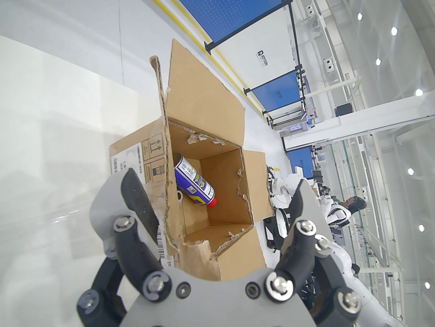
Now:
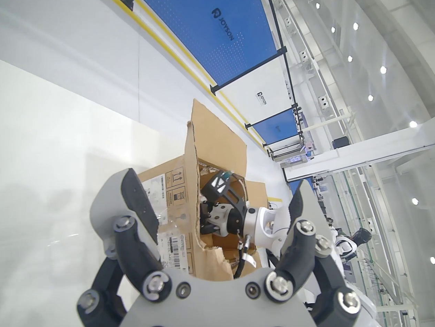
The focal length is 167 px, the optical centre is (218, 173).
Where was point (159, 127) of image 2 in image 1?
[147, 92]
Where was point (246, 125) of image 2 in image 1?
[245, 90]
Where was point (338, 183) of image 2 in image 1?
[337, 152]
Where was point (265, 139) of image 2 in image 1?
[264, 105]
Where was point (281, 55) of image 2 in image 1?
[286, 7]
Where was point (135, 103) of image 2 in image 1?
[118, 62]
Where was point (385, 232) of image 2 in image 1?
[378, 201]
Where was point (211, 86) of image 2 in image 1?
[206, 43]
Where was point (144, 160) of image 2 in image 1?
[119, 126]
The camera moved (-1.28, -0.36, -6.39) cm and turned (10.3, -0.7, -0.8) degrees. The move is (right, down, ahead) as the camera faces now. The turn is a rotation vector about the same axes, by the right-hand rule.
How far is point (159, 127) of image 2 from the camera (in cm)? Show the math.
Same point in image 1: (147, 92)
Lens distortion: small
Without the rotation = (147, 92) rotated by (-10.3, 0.7, 0.8) degrees = (155, 126)
Disparity in x = 155 - 159 = -4 px, too small to triangulate
Estimated depth ~ 139.1 cm
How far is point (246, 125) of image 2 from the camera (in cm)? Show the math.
Same point in image 1: (245, 90)
Lens distortion: small
Without the rotation = (245, 90) rotated by (-10.3, 0.7, 0.8) degrees = (246, 125)
Disparity in x = 246 - 246 = 0 px, too small to triangulate
Estimated depth ~ 379.7 cm
